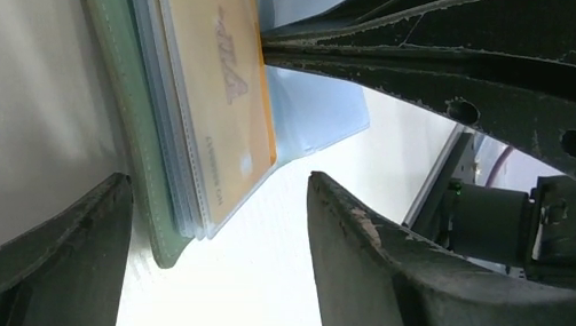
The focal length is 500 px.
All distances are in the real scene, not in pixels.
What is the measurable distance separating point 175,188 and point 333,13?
0.095 m

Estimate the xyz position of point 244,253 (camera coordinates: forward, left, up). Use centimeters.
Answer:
(21.4, 1.9, -3.8)

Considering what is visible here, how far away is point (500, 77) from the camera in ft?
0.486

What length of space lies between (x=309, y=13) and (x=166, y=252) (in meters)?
0.130

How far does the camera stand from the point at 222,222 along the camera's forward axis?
0.563 feet

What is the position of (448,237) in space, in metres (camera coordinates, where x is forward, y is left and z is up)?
(0.441, -0.132, -0.061)

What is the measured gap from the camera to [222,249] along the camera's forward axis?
20.0cm

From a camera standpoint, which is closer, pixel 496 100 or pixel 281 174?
pixel 496 100

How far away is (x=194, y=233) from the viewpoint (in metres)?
0.164

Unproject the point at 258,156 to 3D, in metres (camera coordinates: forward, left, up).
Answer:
(0.187, 0.012, 0.003)

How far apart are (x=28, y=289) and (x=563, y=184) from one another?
1.345ft

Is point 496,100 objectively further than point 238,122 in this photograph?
No

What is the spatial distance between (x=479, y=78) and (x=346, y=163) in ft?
0.485

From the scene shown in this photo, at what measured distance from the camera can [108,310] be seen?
0.114 meters

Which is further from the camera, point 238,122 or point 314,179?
point 238,122

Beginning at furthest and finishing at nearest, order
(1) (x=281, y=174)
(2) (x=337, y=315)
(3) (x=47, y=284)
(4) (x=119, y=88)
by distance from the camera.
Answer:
(1) (x=281, y=174) → (4) (x=119, y=88) → (2) (x=337, y=315) → (3) (x=47, y=284)

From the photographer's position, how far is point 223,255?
201mm

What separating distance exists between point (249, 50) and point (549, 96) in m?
0.093

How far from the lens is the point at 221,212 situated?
16.9 cm

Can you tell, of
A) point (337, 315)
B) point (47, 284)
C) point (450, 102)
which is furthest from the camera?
point (450, 102)

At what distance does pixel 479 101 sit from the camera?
153 millimetres

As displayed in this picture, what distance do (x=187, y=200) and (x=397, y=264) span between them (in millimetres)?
90

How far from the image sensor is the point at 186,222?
16.1 cm
